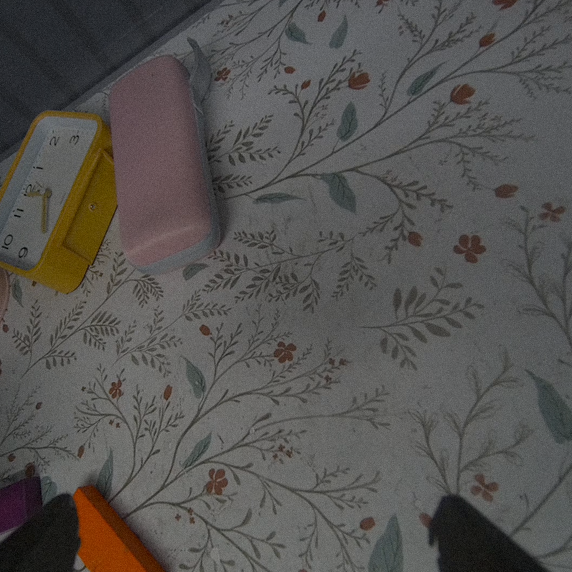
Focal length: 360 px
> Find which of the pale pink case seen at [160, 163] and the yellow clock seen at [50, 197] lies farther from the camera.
The yellow clock
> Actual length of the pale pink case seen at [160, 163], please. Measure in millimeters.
About 170 mm
